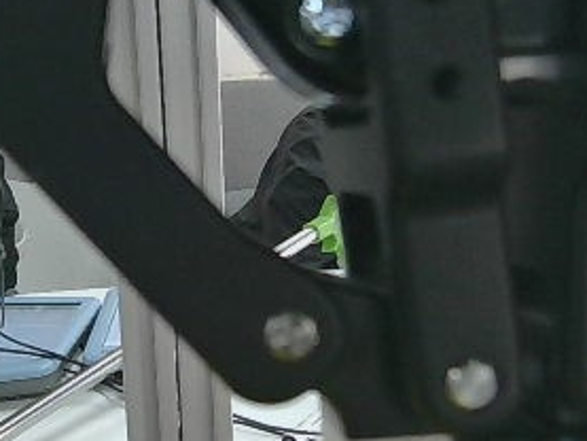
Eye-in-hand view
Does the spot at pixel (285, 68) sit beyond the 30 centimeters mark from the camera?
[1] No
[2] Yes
1

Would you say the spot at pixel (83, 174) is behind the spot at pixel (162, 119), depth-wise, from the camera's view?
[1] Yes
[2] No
2

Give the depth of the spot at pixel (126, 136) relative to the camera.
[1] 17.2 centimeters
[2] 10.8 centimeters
2

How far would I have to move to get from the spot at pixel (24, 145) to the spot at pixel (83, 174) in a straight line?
0.7 centimeters

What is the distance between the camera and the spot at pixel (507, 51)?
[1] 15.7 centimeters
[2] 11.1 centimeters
2

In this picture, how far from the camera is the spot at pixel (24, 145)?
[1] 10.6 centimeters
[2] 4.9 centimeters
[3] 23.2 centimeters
1

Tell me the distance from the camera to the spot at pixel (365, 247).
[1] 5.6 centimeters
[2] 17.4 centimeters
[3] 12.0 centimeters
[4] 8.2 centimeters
3

